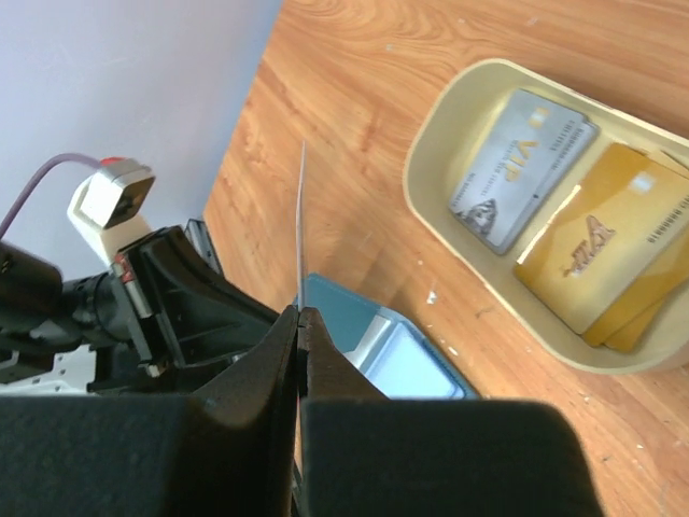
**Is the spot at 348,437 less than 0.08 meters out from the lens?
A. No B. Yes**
B.

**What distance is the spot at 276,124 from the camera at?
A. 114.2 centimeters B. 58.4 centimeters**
B.

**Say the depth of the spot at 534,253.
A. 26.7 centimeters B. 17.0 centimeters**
A.

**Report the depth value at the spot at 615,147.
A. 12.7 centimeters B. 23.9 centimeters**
B.

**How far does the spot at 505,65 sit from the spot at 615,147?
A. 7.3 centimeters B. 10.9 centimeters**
A.

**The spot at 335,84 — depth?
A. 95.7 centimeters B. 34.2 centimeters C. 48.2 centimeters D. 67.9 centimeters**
C.

